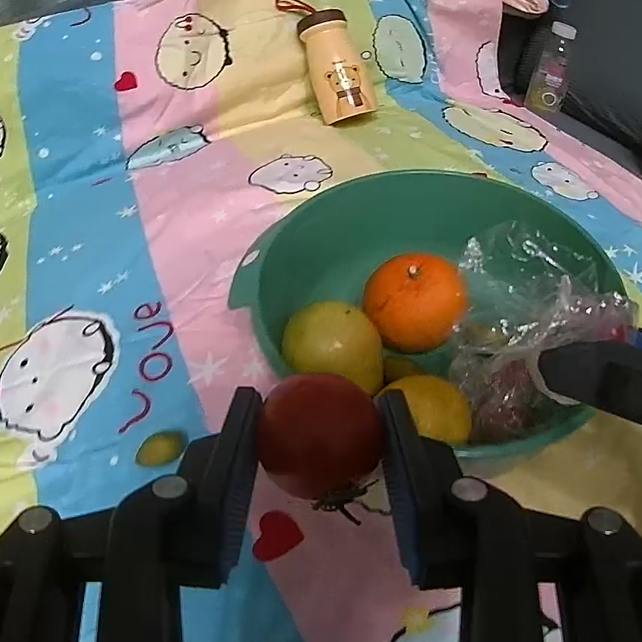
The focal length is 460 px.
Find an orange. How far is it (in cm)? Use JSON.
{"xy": [416, 299], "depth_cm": 25.9}
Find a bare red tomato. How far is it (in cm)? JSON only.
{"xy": [321, 437], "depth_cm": 10.2}
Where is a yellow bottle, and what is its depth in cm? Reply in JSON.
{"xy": [345, 94], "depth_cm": 49.3}
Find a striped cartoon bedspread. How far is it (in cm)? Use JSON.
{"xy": [15, 232], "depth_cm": 38.9}
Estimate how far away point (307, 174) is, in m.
0.434
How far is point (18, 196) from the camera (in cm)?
43.9
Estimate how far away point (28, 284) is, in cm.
33.7
